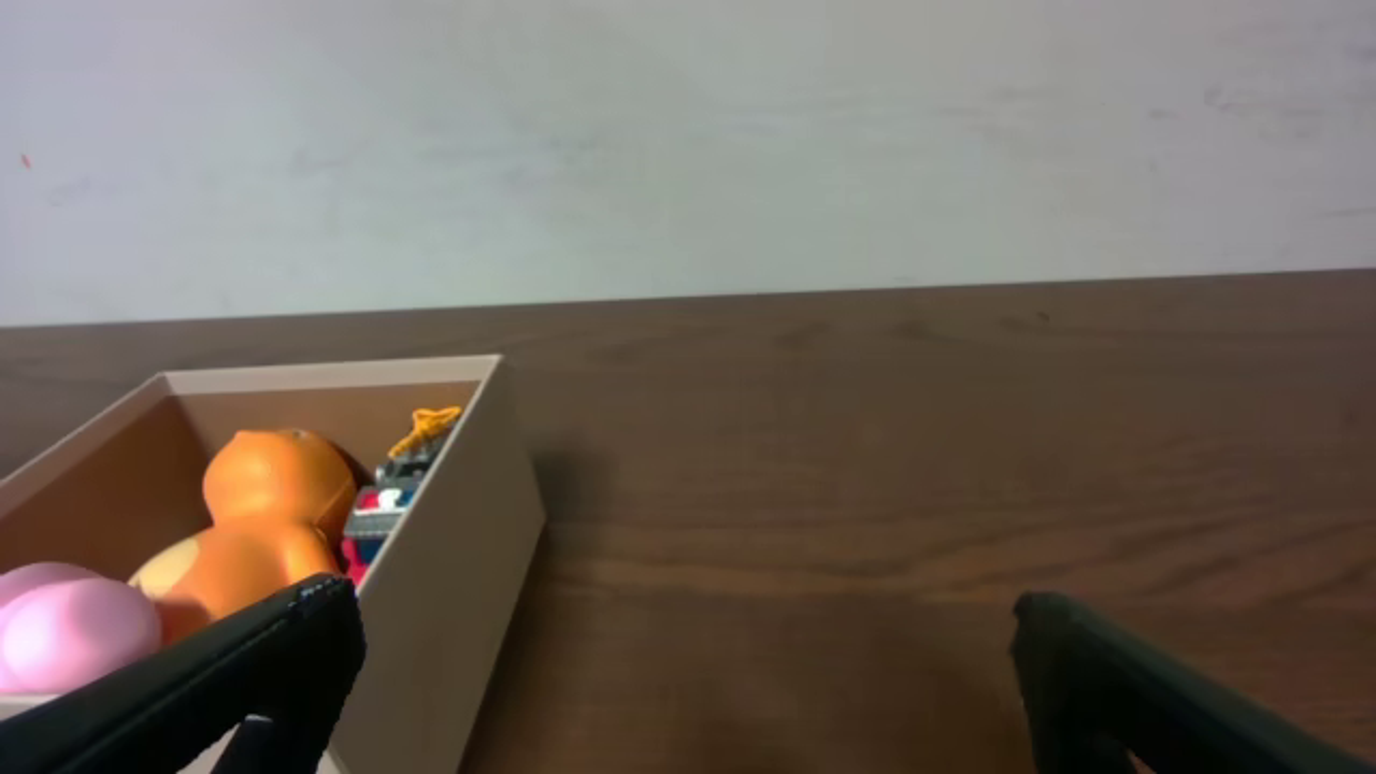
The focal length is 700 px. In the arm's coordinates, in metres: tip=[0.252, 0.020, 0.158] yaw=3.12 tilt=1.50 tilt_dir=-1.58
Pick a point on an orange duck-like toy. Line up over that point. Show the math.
Orange duck-like toy: pixel (280, 476)
Going straight down, the gripper lands: below the image
Error right in the image ≈ -0.202 m
Error up in the image ≈ 0.193 m
Image right, in the arm's axes = (cos(yaw), sin(yaw)) = (cos(3.12), sin(3.12)) = (-1.000, 0.022)
Image up, in the arm's axes = (-sin(yaw), cos(yaw)) = (-0.022, -1.000)
Move = error right * image right + error up * image up = -0.202 * (-1.000, 0.022) + 0.193 * (-0.022, -1.000) = (0.198, -0.197) m
Goal = tip + move = (0.252, 0.020) + (0.198, -0.197) = (0.450, -0.177) m
Distance to move = sqrt(0.198^2 + (-0.197)^2) = 0.279 m
Lined up before moving (within 0.02 m)? 0.279 >= 0.02, so no
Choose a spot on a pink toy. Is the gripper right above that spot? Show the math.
Pink toy: pixel (78, 622)
Going straight down, the gripper lands: below the image
Error right in the image ≈ -0.206 m
Error up in the image ≈ 0.089 m
Image right, in the arm's axes = (cos(yaw), sin(yaw)) = (cos(3.12), sin(3.12)) = (-1.000, 0.022)
Image up, in the arm's axes = (-sin(yaw), cos(yaw)) = (-0.022, -1.000)
Move = error right * image right + error up * image up = -0.206 * (-1.000, 0.022) + 0.089 * (-0.022, -1.000) = (0.204, -0.094) m
Goal = tip + move = (0.252, 0.020) + (0.204, -0.094) = (0.456, -0.074) m
Distance to move = sqrt(0.204^2 + (-0.094)^2) = 0.225 m
Lined up (within 0.02 m)? 0.225 >= 0.02, so no
